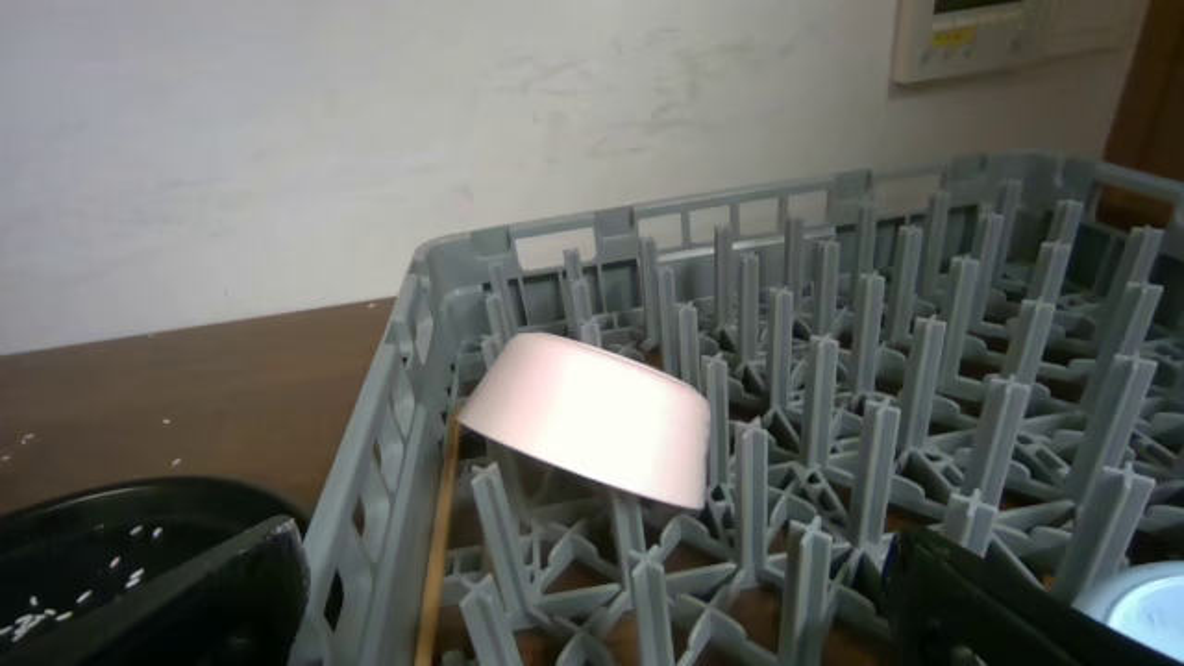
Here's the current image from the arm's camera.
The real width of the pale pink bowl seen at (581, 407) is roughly 5.0cm.
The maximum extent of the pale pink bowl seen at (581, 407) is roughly 10.0cm.
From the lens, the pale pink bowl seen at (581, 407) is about 23.6cm away.
